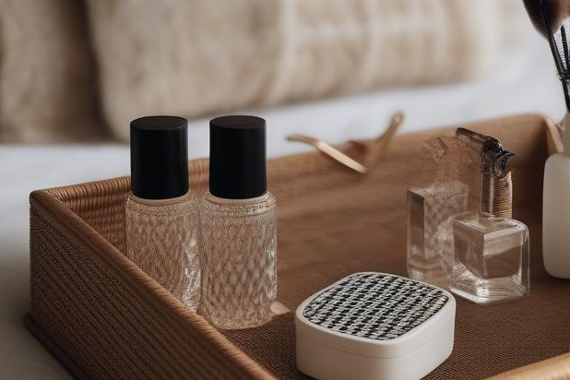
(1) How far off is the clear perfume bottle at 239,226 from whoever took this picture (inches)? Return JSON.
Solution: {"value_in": 46.2}
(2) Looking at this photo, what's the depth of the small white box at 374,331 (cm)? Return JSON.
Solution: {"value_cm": 110.2}
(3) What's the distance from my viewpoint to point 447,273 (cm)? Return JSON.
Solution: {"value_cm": 125.8}
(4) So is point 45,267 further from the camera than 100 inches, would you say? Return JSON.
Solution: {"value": false}
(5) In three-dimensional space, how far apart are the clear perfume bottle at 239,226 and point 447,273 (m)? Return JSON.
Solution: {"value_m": 0.150}
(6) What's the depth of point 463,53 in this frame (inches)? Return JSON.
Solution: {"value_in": 66.3}
